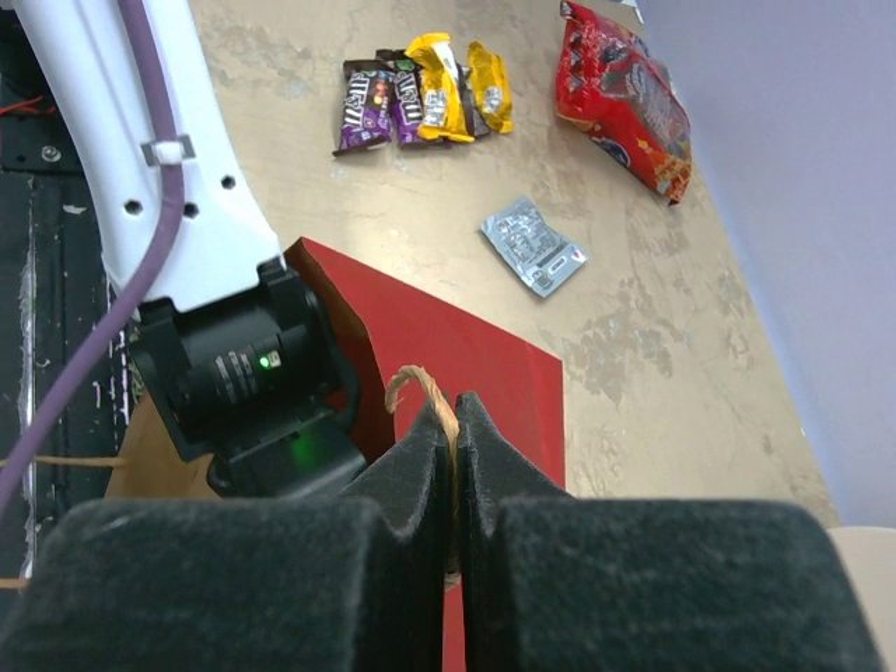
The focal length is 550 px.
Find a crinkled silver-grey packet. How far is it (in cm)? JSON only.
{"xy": [542, 255], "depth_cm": 61.2}
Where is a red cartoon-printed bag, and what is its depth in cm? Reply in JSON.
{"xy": [613, 90], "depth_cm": 62.8}
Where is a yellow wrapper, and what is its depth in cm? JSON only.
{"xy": [490, 83], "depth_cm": 64.2}
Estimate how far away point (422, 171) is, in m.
0.601
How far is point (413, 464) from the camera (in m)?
0.093
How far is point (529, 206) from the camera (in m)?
0.632
